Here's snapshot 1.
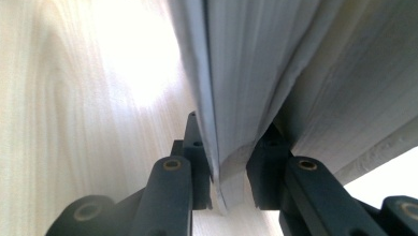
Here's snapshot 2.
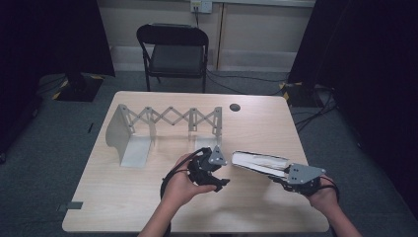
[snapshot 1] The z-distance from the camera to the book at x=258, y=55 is six centimetres.
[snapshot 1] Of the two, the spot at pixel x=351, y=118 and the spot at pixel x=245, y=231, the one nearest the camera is the spot at pixel x=351, y=118.
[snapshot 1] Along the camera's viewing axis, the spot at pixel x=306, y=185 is six centimetres out.
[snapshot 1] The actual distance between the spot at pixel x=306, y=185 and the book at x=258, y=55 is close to four centimetres.
